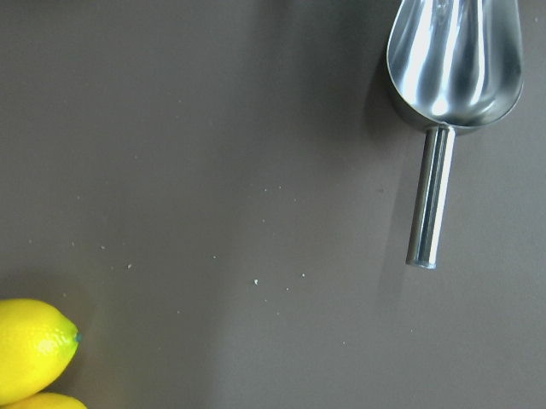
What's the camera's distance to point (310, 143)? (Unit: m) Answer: roughly 0.309 m
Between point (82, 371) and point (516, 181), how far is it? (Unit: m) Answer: roughly 0.372 m
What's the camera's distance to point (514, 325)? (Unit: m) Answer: roughly 0.314 m
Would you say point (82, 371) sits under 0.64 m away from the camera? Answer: yes
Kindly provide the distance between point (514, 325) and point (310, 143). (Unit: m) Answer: roughly 0.218 m
